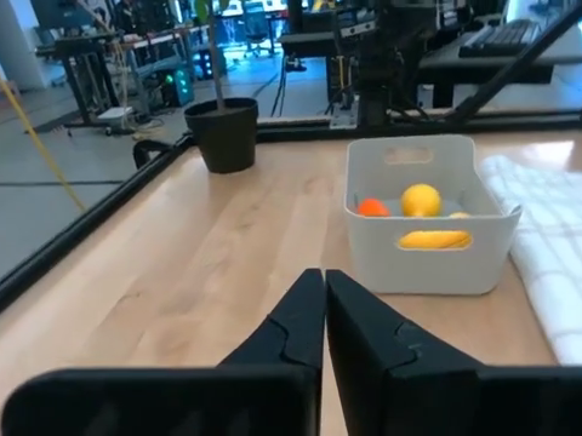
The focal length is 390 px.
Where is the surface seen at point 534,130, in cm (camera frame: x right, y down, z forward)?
(40.3, -14.6, 64.8)

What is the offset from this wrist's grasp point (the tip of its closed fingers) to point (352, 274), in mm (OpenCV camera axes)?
(48, 33, 261)

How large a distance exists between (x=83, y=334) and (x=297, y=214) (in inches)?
10.29

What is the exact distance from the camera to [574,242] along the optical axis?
0.345 m

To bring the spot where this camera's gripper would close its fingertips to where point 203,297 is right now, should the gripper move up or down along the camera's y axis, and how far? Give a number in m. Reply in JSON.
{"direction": "down", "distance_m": 0.054}

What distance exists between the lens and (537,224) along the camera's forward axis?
370mm

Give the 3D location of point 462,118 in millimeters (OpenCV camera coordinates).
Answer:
(293, -171, 671)

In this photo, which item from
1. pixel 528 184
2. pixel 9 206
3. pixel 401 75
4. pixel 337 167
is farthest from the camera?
pixel 9 206

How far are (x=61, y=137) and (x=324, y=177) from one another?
4446 millimetres

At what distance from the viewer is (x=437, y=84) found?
99.6 cm

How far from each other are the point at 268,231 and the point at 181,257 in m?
0.102

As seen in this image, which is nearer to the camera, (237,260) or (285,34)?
(237,260)

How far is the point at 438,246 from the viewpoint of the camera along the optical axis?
1.002 ft

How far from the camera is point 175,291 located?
0.375 metres

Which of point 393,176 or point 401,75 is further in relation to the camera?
point 401,75

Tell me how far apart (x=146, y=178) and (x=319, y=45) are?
72.4cm

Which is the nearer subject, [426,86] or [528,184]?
[528,184]

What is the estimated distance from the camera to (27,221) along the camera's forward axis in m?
2.455

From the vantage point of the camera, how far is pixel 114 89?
4175 mm

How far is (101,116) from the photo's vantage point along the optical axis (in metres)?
4.040

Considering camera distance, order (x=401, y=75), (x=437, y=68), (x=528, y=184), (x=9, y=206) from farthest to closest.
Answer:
1. (x=9, y=206)
2. (x=437, y=68)
3. (x=401, y=75)
4. (x=528, y=184)

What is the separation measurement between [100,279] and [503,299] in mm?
382

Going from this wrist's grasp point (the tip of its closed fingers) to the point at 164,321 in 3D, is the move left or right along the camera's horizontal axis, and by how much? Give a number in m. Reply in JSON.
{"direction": "left", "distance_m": 0.121}

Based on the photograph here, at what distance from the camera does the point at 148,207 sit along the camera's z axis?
1.800 ft

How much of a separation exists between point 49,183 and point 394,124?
309.2cm

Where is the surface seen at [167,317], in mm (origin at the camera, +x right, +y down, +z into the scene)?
(-108, 88, 343)

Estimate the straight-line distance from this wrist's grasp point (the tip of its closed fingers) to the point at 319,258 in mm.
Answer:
291
